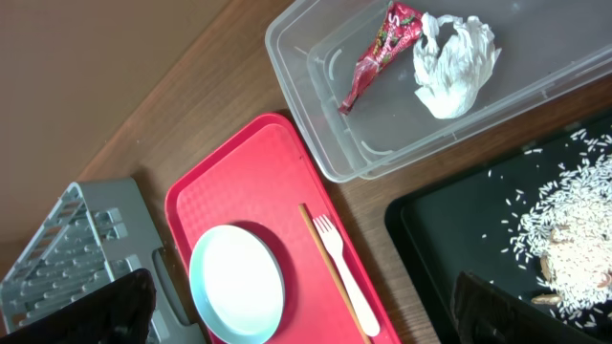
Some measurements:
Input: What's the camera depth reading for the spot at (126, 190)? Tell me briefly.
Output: The spot at (126, 190) lies at roughly 59.4cm from the camera.
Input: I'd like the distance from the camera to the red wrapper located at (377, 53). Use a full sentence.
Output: From where the picture was taken, the red wrapper located at (377, 53) is about 35.5cm away.
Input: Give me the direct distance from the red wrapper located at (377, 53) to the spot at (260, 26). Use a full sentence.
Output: The vector from the red wrapper located at (377, 53) to the spot at (260, 26) has a length of 19.9cm.
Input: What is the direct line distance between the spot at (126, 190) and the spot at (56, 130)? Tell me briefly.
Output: Straight-line distance, the spot at (126, 190) to the spot at (56, 130): 16.5cm.
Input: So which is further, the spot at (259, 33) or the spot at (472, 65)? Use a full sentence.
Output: Checking the spot at (259, 33) against the spot at (472, 65), the farther from the camera turns out to be the spot at (259, 33).
